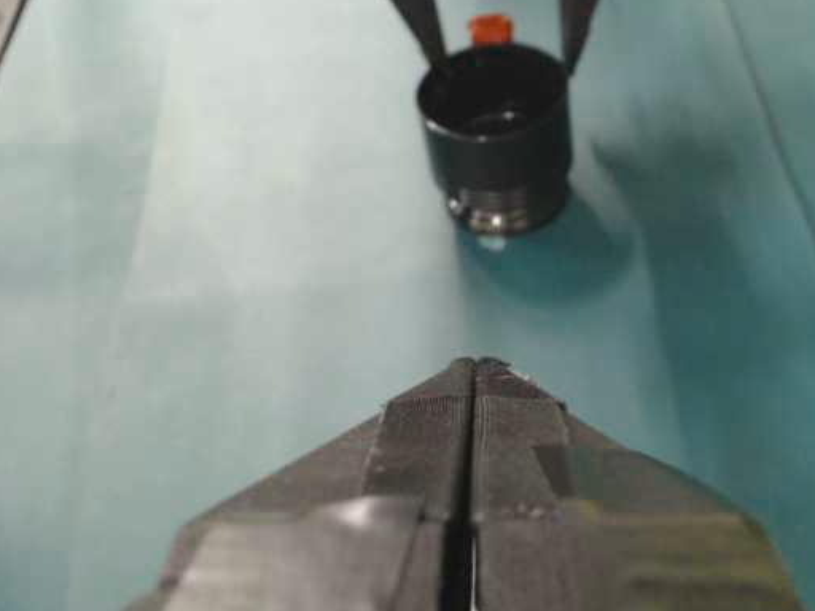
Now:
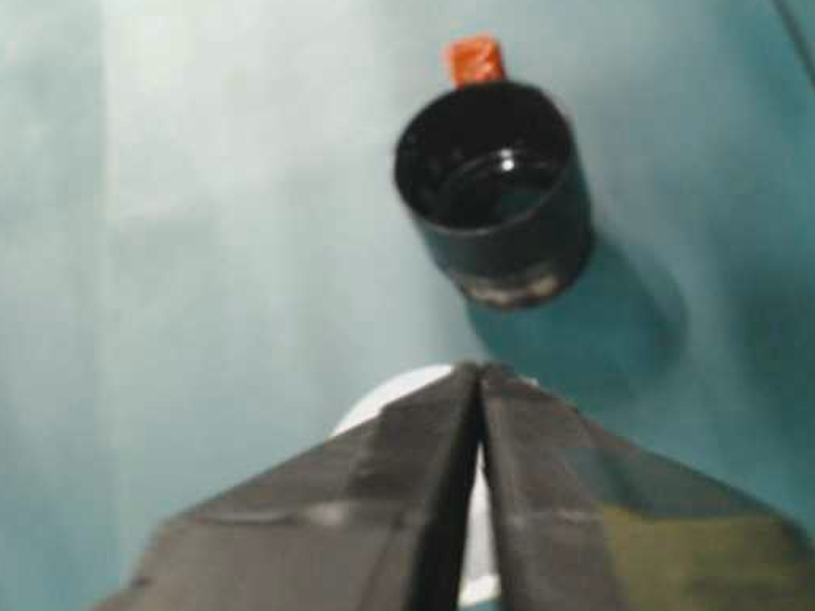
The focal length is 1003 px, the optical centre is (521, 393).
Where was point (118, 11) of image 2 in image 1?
[175, 112]
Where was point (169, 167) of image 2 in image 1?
[196, 260]
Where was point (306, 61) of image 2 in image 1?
[348, 183]
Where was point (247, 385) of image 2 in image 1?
[235, 480]
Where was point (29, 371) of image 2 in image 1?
[13, 433]
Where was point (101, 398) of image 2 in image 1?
[82, 470]
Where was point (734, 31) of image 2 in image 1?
[762, 218]
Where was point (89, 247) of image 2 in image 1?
[101, 322]
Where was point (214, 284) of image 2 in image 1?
[220, 376]
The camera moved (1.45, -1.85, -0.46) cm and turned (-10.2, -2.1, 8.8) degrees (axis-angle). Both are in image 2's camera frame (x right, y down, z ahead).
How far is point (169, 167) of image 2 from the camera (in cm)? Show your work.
In image 1: (196, 260)
Lens distortion: small
Without the rotation = (196, 260) rotated by (10.2, 2.1, -8.8) degrees = (195, 126)
Parallax in y = 126 − 167 = -41 px
Pixels from centre = 126 − 393 = -267 px
Depth = (focal length × move down − pixels from centre × move ahead) / parallax = (1003 × (-1.85) − (-267) × (-0.46)) / (-41) = (-1855.55 − 122.82) / (-41) = -1978.37 / (-41) = 48.3 cm
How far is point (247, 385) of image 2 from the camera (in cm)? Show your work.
In image 1: (235, 480)
Lens distortion: small
Without the rotation = (235, 480) rotated by (10.2, 2.1, -8.8) degrees = (278, 341)
Parallax in y = 341 − 385 = -44 px
Pixels from centre = 341 − 393 = -52 px
Depth = (focal length × move down − pixels from centre × move ahead) / parallax = (1003 × (-1.85) − (-52) × (-0.46)) / (-44) = (-1855.55 − 23.92) / (-44) = -1879.47 / (-44) = 42.7 cm
